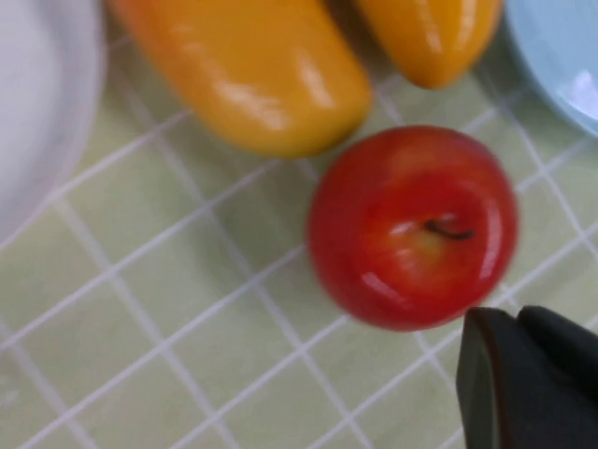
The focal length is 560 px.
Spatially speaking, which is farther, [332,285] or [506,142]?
[506,142]

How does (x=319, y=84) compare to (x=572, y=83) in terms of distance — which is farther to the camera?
(x=572, y=83)

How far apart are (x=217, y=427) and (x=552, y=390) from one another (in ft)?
0.65

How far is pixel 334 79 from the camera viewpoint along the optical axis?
21.1cm

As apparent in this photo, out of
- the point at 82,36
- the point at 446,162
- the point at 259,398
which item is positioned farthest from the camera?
the point at 259,398

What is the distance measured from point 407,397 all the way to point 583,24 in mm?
197

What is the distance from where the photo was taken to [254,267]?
25.3 centimetres

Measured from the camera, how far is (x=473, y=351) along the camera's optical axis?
0.10 meters

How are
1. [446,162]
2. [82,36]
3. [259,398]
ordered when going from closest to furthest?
[446,162], [82,36], [259,398]

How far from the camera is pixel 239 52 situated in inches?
7.92

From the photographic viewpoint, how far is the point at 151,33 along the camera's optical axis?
202 millimetres

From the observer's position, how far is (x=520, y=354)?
0.09 metres

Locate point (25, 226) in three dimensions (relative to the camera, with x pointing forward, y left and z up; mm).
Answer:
(238, 113, 2)

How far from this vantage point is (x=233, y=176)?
0.25m

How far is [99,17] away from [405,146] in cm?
14.2

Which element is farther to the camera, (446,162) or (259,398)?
(259,398)

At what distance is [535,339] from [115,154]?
0.640 ft

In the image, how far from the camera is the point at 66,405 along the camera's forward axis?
24.1 cm

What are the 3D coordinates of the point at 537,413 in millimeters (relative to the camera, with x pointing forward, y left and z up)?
(73, -31, -23)

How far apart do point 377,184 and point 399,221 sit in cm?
1.5

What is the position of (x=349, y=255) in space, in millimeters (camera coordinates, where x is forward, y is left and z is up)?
(203, -20, -9)

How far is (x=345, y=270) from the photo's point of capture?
20.5 cm

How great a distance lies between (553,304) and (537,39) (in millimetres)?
126
